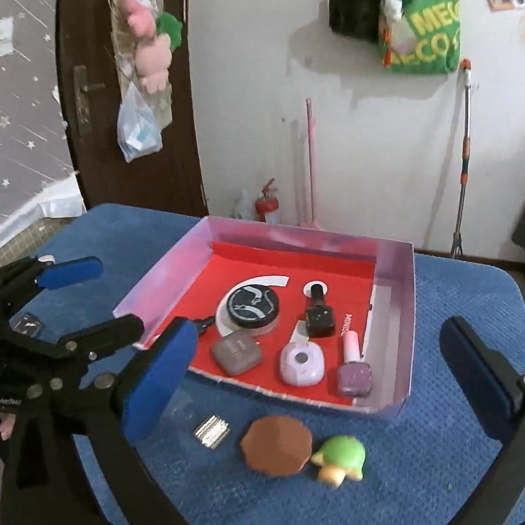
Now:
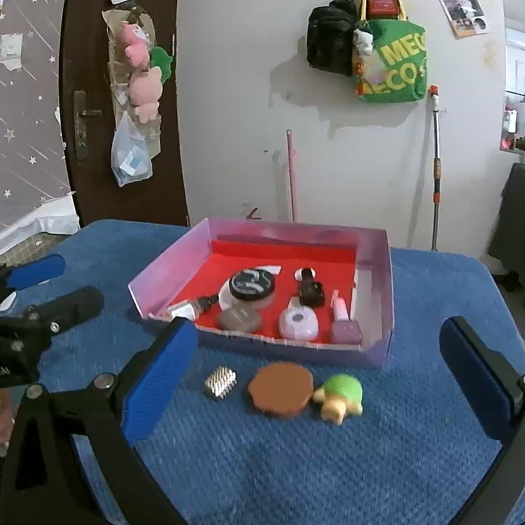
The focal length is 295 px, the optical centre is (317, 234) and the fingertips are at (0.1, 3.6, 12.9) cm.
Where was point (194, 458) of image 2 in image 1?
[187, 506]
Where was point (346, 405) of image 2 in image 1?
[345, 472]
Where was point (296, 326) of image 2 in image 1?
[299, 369]
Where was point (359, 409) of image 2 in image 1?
[358, 477]
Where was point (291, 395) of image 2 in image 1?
[287, 455]
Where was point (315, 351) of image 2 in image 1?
[317, 408]
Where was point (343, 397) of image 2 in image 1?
[343, 467]
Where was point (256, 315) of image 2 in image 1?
[255, 347]
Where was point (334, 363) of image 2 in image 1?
[338, 416]
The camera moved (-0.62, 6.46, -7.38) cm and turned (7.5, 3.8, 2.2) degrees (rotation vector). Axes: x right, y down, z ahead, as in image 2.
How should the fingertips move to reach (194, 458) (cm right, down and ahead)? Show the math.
In image 1: (187, 506)
Lens distortion: too large to triangulate
Estimated depth ≈ 18.7 cm
Right of the camera ≈ -10.8 cm
Down from the camera ≈ 19.8 cm
Offset = (right, down, depth) - fingertips = (-10.8, 19.8, 18.7) - (0.1, 3.6, 12.9) = (-10.9, 16.2, 5.8) cm
Is that point where the fingertips would close? no
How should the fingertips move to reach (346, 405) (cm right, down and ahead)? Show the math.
In image 1: (345, 472)
Lens distortion: too large to triangulate
Estimated depth ≈ 23.0 cm
Right of the camera ≈ 2.5 cm
Down from the camera ≈ 15.2 cm
Offset = (right, down, depth) - fingertips = (2.5, 15.2, 23.0) - (0.1, 3.6, 12.9) = (2.4, 11.6, 10.1) cm
Is that point where the fingertips would close? no
